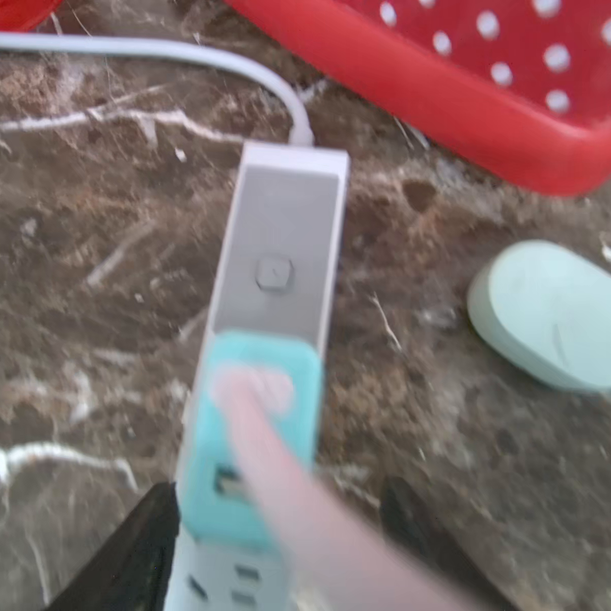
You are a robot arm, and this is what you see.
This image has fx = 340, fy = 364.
Input: Suppose the long white power strip at 284,222 and the red polka-dot toaster at 505,95 swapped spots. In the image, which side of the long white power strip at 284,222 would the red polka-dot toaster at 505,95 then be on: left or right? Return JSON.
Output: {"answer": "left"}
Input: With sorted(objs, key=lambda o: o.x), would the red polka-dot toaster at 505,95 appear after or before a detection at the image's centre column? Return JSON.
Output: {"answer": "after"}
